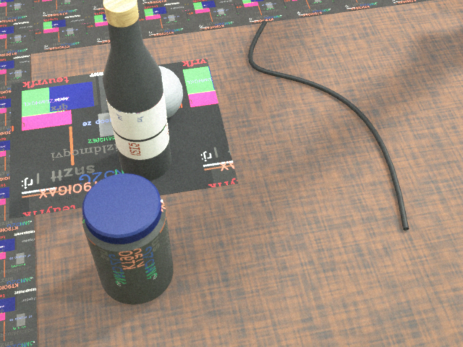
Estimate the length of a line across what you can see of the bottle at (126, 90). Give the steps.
Physical size ≈ 5.8 cm
Edge pixels: (105, 93), (162, 86)
Size in pixels = √((162 - 105)² + (93 - 86)²) = 57 px
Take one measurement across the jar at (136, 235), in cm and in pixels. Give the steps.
Physical size ≈ 7.2 cm
Edge pixels: (91, 251), (167, 226)
Size in pixels = √((167 - 91)² + (251 - 226)²) = 80 px
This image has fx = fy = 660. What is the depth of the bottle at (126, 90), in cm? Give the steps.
Distance = focal length × physical size / size in pixels = 660 × 5.8 / 57 = 67.2 cm
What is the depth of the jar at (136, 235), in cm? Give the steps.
Distance = focal length × physical size / size in pixels = 660 × 7.2 / 80 = 59.4 cm
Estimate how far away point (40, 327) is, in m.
0.651
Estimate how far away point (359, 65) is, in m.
0.881
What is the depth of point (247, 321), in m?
0.655
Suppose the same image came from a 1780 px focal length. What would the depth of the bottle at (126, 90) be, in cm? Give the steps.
Distance = focal length × physical size / size in pixels = 1780 × 5.8 / 57 = 181.1 cm
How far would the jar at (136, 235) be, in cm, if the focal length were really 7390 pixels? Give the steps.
Distance = focal length × physical size / size in pixels = 7390 × 7.2 / 80 = 665.1 cm
